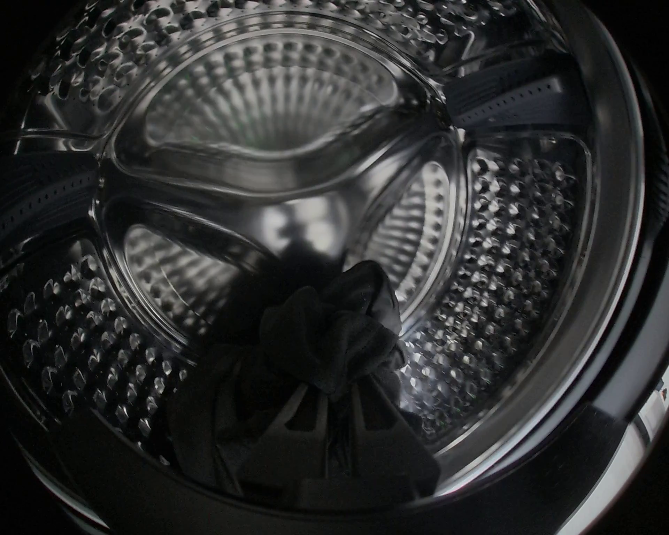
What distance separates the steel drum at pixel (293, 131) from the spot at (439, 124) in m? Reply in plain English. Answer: Around 0.198 m, point to point.
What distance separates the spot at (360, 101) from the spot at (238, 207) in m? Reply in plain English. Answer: Around 0.175 m, point to point.
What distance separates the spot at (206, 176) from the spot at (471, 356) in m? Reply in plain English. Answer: Around 0.385 m, point to point.
